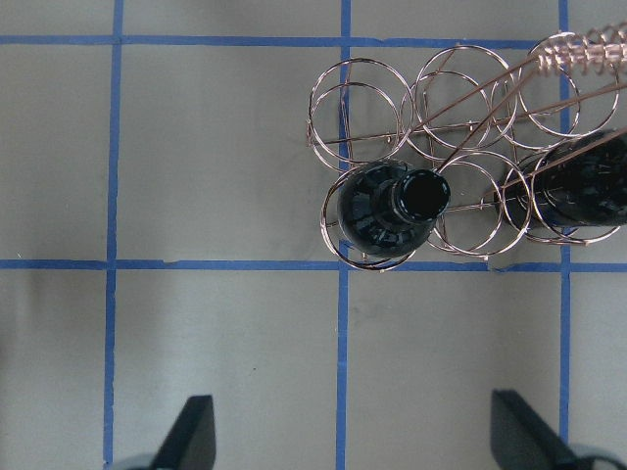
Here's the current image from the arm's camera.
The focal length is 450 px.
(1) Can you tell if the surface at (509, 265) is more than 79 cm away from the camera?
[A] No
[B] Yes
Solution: [A]
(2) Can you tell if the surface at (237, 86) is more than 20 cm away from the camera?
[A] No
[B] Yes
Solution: [B]
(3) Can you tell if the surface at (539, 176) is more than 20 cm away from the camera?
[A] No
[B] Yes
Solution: [B]
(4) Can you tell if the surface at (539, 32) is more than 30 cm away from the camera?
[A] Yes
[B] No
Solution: [A]
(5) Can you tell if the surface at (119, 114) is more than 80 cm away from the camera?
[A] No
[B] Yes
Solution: [A]
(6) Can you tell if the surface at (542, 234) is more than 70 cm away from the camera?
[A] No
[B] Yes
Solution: [A]
